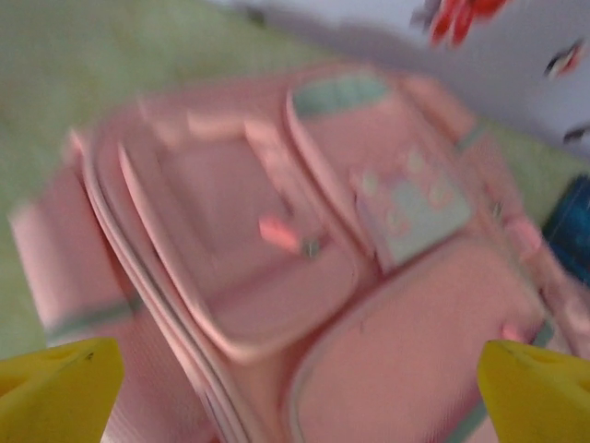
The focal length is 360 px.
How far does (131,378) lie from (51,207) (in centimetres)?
10.1

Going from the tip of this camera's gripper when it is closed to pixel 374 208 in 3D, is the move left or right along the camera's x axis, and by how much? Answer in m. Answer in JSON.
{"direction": "right", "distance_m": 0.058}

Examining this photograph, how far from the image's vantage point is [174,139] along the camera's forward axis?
0.749ft

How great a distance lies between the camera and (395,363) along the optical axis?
219 millimetres

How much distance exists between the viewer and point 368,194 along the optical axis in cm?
27.2

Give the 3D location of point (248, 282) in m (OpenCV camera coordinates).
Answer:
(-0.028, 0.037, 0.216)

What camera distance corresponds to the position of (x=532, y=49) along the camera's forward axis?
1.364 ft

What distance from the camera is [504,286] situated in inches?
10.77

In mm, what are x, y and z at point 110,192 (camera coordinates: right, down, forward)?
(-103, -16, 200)

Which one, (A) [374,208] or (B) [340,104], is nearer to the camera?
(A) [374,208]

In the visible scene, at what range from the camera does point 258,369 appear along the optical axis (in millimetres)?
209

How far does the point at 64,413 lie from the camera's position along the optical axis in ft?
0.241

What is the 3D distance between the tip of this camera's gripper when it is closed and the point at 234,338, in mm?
106

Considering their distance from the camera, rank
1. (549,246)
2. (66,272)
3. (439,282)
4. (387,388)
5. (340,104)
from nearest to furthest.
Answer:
1. (66,272)
2. (387,388)
3. (439,282)
4. (340,104)
5. (549,246)

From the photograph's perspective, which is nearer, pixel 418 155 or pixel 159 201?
pixel 159 201

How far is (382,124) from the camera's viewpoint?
12.56 inches

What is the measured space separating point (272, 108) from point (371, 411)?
0.218 meters

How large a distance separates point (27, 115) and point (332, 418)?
0.289m

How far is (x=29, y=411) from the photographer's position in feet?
0.211

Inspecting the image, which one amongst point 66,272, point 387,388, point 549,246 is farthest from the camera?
point 549,246

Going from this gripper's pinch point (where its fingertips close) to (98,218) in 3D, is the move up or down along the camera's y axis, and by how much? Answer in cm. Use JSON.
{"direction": "up", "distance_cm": 3.1}

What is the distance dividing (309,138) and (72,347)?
22.5 cm

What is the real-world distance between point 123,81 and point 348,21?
0.251m

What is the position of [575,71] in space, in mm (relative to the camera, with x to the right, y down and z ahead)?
(342, -182, 438)

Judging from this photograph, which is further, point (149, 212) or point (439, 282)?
point (439, 282)

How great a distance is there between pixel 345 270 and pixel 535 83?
40.6 cm

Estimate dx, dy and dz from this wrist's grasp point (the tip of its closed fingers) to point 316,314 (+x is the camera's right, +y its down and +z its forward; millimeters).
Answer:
(12, 26, 124)
